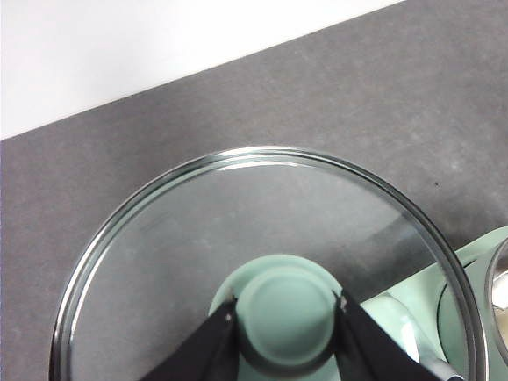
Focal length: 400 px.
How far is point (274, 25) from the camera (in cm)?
54.8
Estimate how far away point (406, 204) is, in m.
0.178
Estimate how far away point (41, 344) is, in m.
0.389
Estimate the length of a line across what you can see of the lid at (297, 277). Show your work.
Real size ~ 15.7 cm
Endpoints: (68, 284), (463, 273)
Size in the image = sqrt((463 - 68)**2 + (284 - 273)**2) = 395 px
